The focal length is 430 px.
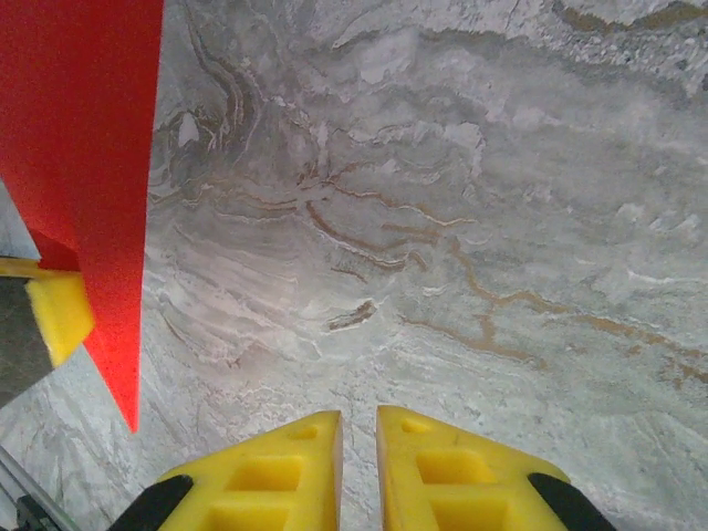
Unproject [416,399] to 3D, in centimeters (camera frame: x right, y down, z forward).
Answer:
(2.0, 4.4, 14.3)

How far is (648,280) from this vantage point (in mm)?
101

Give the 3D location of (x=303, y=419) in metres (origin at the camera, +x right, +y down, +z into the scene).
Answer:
(-0.010, 0.030, 0.085)

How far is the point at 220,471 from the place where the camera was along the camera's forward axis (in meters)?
0.066

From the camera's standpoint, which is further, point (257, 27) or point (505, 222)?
point (257, 27)

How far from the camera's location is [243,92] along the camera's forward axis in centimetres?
20.1

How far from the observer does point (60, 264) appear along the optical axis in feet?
0.578

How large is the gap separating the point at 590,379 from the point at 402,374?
0.058 metres

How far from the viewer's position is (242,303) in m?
0.205

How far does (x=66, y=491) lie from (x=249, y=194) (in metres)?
0.364

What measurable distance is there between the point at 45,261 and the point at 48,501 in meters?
0.382

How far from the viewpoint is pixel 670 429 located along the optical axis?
0.324 ft

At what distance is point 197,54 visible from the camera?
228mm

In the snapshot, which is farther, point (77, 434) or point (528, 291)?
point (77, 434)

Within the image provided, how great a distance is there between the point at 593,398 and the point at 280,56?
172 millimetres

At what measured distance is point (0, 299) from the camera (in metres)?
0.145

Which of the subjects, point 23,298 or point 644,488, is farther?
point 23,298

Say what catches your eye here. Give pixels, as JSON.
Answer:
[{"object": "plane", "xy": [94, 166]}]
